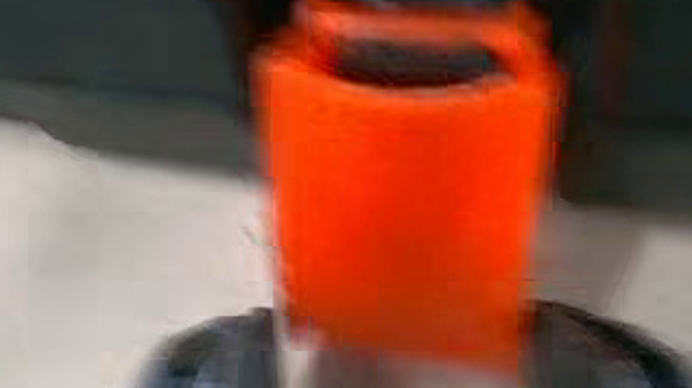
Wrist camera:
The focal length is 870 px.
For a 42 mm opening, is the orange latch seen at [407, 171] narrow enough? Yep.
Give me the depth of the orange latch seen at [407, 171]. 7.9 cm.
